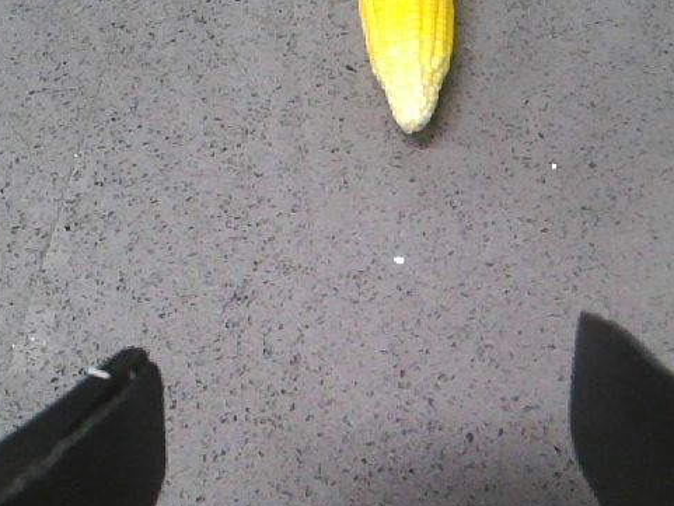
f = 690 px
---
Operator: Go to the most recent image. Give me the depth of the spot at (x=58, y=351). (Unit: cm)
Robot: 27.5
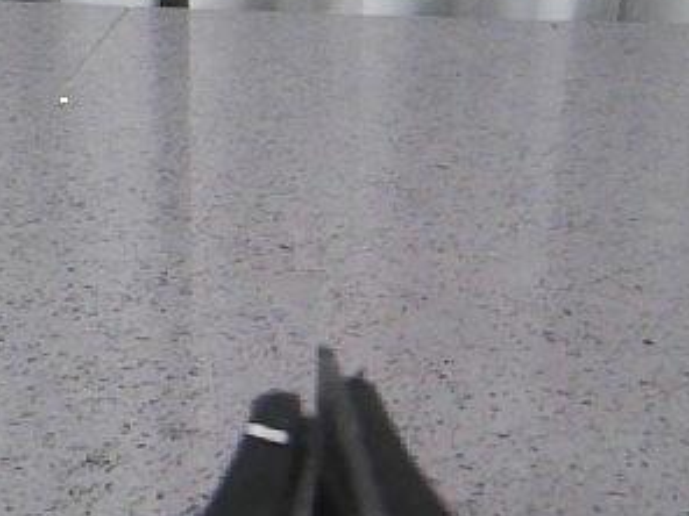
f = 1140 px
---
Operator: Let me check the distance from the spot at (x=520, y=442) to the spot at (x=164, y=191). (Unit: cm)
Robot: 19.8
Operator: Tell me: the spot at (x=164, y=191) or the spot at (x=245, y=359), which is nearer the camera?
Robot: spot at (x=245, y=359)
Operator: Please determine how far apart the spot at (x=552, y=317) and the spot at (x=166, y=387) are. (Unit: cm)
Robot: 12.5
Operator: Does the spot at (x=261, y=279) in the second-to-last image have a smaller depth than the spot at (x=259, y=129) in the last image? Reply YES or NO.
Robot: YES.
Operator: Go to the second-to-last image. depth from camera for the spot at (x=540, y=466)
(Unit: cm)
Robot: 25.1
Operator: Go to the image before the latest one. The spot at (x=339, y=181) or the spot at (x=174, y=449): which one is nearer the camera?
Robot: spot at (x=174, y=449)
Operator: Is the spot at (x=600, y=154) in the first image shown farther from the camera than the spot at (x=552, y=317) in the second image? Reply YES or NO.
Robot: NO.
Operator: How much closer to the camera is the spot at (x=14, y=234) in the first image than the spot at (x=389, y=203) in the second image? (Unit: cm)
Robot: 14.5
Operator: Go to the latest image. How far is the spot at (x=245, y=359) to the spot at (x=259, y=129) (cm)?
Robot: 20.4
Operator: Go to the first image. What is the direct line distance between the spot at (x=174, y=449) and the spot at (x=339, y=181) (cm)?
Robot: 13.0
